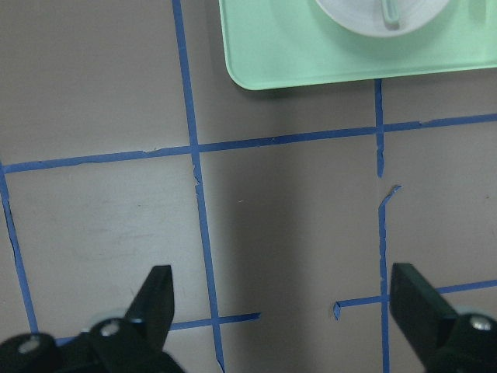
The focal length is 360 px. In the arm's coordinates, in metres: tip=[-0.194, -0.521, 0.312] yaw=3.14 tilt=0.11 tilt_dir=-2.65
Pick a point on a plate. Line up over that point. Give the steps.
Plate: at (361, 15)
Spot straight below the gripper: (245, 179)
Offset right in the image ~ 0.143 m
Offset up in the image ~ 0.195 m
Image right, in the arm's axes = (cos(yaw), sin(yaw)) = (cos(3.14), sin(3.14)) = (-1.000, 0.002)
Image up, in the arm's axes = (-sin(yaw), cos(yaw)) = (-0.002, -1.000)
Move = offset right * image right + offset up * image up = 0.143 * (-1.000, 0.002) + 0.195 * (-0.002, -1.000) = (-0.143, -0.195) m
Goal = tip + move = (-0.194, -0.521) + (-0.143, -0.195) = (-0.337, -0.716) m
Distance to move = sqrt((-0.143)**2 + (-0.195)**2) = 0.242 m
Lined up to begin with (within 0.02 m)? 0.242 >= 0.02, so no
